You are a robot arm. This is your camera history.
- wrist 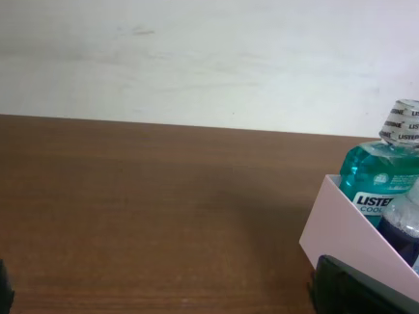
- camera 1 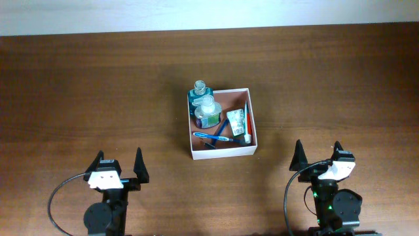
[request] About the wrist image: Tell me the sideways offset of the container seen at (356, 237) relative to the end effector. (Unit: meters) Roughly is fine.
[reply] 0.17 right
